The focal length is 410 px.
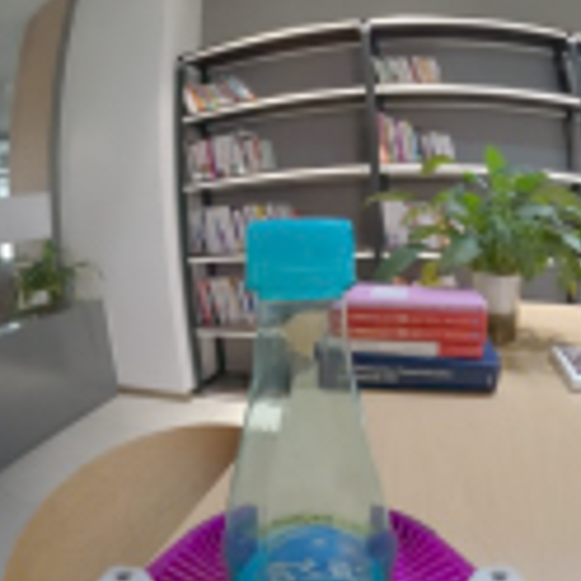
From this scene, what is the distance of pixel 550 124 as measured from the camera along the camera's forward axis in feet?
5.615

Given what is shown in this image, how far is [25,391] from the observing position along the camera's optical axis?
185.5 centimetres

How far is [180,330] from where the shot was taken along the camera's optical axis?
7.577 ft

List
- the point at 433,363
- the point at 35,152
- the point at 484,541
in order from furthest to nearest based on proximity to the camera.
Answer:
the point at 35,152
the point at 433,363
the point at 484,541

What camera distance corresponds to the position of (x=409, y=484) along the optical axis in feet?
1.054

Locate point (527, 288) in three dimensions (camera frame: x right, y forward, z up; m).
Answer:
(1.224, 1.885, 0.050)

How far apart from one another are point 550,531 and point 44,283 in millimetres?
2653

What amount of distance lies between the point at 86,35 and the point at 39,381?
232.8 centimetres

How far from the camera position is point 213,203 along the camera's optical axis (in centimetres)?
242.7

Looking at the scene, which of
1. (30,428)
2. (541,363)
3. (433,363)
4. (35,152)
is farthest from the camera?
(35,152)

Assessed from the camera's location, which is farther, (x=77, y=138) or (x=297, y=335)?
(x=77, y=138)

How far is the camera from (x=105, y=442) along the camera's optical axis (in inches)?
75.50

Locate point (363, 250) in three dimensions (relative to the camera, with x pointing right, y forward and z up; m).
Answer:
(0.377, 2.125, 0.215)

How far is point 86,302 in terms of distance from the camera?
2.331 m

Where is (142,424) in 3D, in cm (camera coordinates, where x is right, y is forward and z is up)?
(-84.4, 212.4, -72.9)

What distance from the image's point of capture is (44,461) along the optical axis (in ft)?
5.645

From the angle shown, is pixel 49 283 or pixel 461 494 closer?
pixel 461 494

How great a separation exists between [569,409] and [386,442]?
0.253m

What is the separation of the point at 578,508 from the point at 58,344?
2.458 m

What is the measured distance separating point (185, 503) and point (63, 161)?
8.778 ft

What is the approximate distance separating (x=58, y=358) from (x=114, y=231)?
820 mm

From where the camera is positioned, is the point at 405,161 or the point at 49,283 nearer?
the point at 405,161

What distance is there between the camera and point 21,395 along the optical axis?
1.822 m
